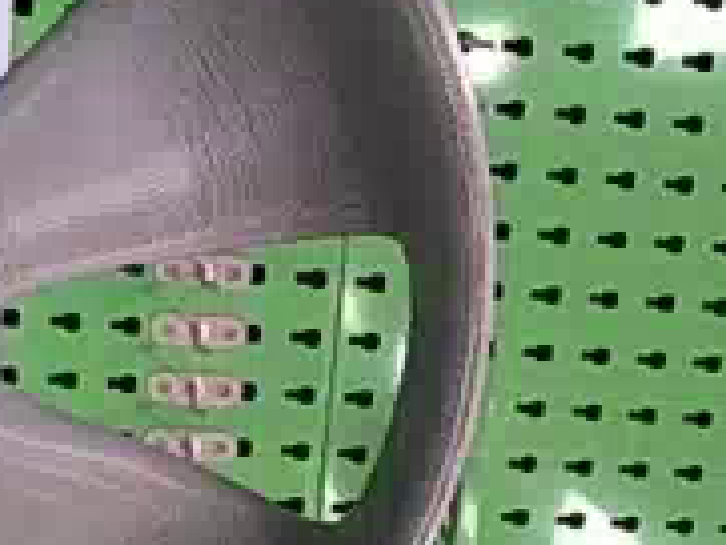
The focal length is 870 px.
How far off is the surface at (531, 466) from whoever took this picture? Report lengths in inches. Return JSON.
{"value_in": 31.0}
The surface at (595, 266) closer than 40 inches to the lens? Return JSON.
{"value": true}
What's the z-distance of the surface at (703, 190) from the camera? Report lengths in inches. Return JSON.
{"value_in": 30.3}
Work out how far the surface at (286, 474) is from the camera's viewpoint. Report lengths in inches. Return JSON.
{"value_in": 29.1}
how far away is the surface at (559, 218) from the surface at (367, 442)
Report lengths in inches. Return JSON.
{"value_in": 9.7}
